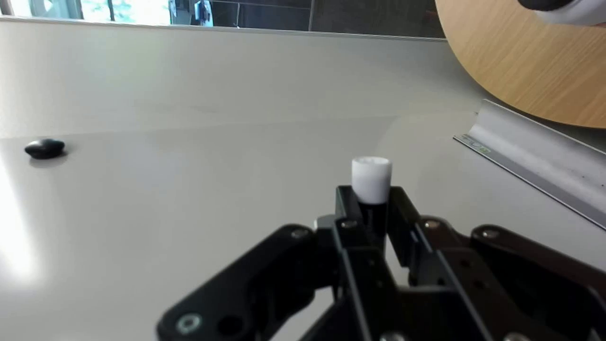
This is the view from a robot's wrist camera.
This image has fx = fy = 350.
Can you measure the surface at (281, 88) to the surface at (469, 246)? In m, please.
around 0.542 metres

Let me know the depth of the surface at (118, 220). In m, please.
around 0.263 metres

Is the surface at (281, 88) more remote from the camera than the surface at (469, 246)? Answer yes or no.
yes

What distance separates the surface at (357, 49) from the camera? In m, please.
around 1.016 metres

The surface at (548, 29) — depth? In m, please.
around 0.587 metres

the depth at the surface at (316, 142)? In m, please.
around 0.418 metres

